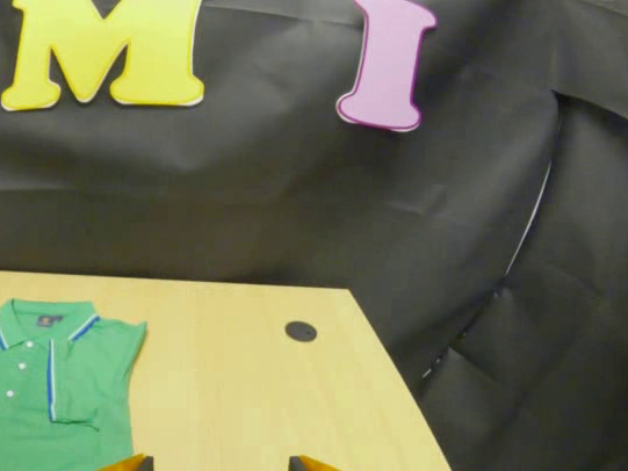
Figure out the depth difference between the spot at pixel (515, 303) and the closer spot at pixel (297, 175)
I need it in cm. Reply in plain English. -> Roughly 12.9 centimeters.
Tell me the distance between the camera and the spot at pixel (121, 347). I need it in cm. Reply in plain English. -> Approximately 44.7 centimeters.
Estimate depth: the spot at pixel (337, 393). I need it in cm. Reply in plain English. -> Roughly 46.1 centimeters.
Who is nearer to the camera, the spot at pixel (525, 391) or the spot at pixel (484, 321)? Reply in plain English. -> The spot at pixel (525, 391) is closer to the camera.
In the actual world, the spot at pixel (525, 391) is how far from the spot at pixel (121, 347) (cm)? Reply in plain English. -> That's roughly 82.4 centimeters.
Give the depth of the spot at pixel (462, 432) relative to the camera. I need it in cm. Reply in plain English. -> The spot at pixel (462, 432) sits about 78.2 centimeters away.
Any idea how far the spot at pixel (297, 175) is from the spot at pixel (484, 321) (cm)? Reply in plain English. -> Approximately 59.4 centimeters.
